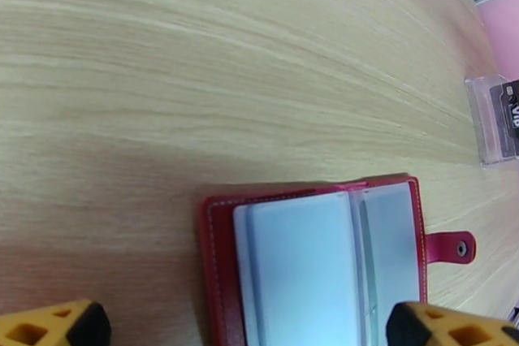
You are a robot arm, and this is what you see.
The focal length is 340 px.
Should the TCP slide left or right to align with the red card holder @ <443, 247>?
right
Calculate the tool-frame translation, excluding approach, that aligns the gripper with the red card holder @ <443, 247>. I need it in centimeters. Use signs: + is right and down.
[13, 6]
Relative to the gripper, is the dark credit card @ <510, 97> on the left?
no
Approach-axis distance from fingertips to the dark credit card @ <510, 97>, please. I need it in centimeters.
23
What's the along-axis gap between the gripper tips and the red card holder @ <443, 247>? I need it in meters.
0.08
